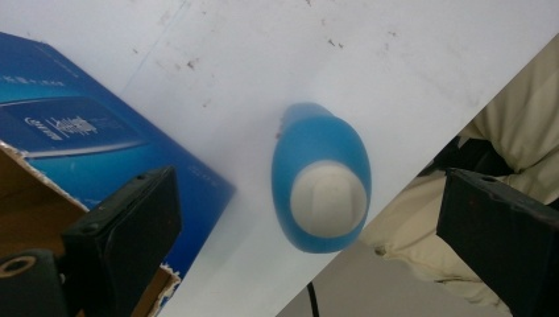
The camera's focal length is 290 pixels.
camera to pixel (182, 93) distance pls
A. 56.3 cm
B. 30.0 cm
B. 30.0 cm
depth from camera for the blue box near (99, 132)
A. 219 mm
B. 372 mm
A. 219 mm
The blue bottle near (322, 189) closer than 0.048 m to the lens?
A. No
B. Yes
A. No
